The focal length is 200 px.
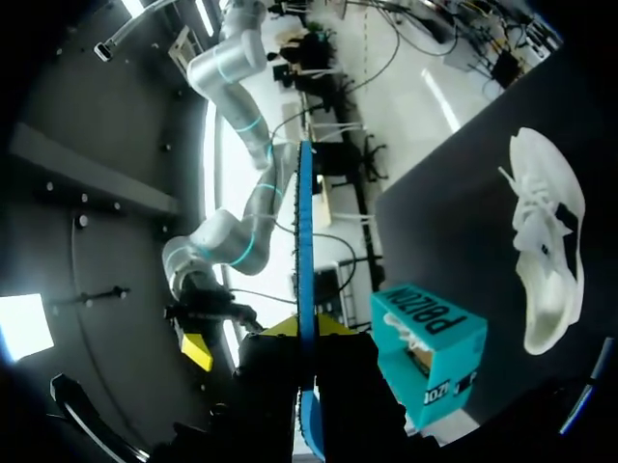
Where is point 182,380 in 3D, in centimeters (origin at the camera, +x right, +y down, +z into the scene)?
(-192.8, 216.9, 205.5)

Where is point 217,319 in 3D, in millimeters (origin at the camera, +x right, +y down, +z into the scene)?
(-131, 117, 251)

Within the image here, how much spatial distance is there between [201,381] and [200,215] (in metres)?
2.866

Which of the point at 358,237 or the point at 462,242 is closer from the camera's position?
the point at 462,242

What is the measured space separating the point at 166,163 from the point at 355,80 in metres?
3.303

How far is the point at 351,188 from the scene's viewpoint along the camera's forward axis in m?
3.270

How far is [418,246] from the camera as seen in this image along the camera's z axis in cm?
58.2

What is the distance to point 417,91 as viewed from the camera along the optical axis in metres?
1.216

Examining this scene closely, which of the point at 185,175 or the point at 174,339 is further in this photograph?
the point at 185,175

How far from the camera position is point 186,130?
2974 mm

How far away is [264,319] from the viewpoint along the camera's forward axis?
306.4 cm

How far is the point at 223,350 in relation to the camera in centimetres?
270.0

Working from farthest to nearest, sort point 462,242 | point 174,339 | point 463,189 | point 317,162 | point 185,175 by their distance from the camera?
1. point 185,175
2. point 174,339
3. point 317,162
4. point 462,242
5. point 463,189

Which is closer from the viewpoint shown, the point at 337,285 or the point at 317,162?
the point at 317,162

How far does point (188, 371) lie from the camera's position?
2.283 metres

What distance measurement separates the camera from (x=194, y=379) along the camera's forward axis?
2.325m

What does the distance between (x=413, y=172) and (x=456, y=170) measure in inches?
7.58

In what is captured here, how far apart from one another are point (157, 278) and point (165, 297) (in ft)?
1.029

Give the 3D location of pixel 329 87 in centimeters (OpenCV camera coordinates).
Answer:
(30.7, -240.0, 260.5)

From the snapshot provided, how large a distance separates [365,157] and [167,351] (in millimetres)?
3892

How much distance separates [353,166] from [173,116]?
3496 mm

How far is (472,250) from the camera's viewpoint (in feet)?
1.104

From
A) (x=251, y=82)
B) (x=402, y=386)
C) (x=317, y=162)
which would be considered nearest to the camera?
(x=402, y=386)
